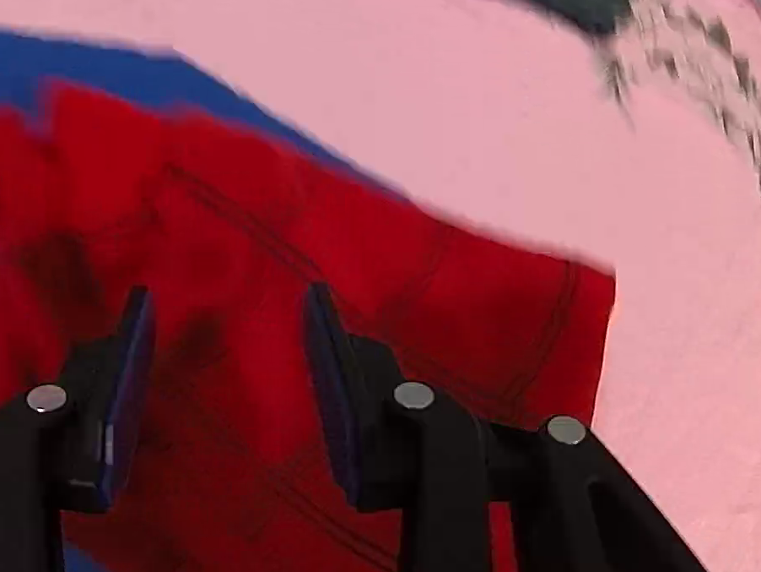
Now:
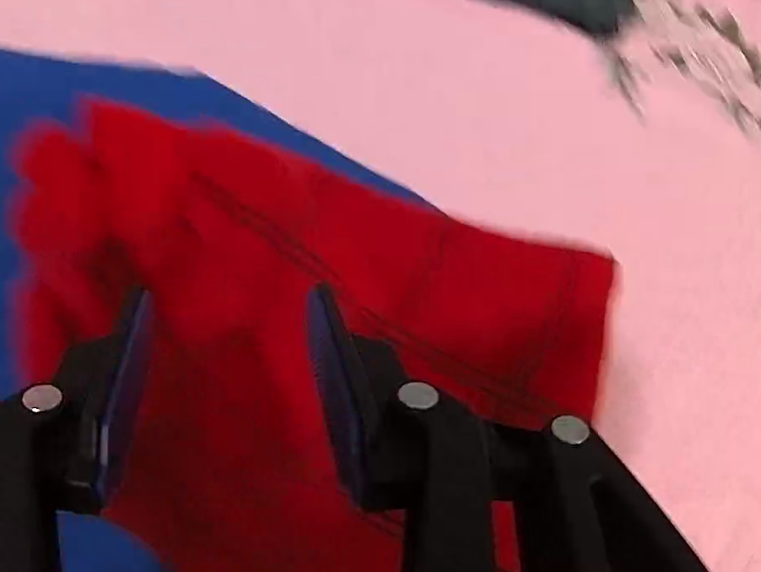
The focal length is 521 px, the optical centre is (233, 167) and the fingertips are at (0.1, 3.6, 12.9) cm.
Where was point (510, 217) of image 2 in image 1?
[507, 223]
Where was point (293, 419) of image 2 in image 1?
[276, 428]
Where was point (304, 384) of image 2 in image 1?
[291, 388]
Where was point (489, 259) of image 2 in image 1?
[486, 266]
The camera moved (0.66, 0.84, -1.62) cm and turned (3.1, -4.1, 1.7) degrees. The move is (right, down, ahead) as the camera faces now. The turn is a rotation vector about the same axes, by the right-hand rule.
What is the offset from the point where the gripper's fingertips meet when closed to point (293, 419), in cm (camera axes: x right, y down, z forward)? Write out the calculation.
Same point in image 1: (276, 428)
Lens distortion: too large to triangulate
Depth ≈ 14.0 cm
Right of the camera ≈ 1.8 cm
Down from the camera ≈ 7.4 cm
Offset = (right, down, depth) - fingertips = (1.8, 7.4, 14.0) - (0.1, 3.6, 12.9) = (1.7, 3.8, 1.1) cm
Would the fingertips close on that exact spot? no
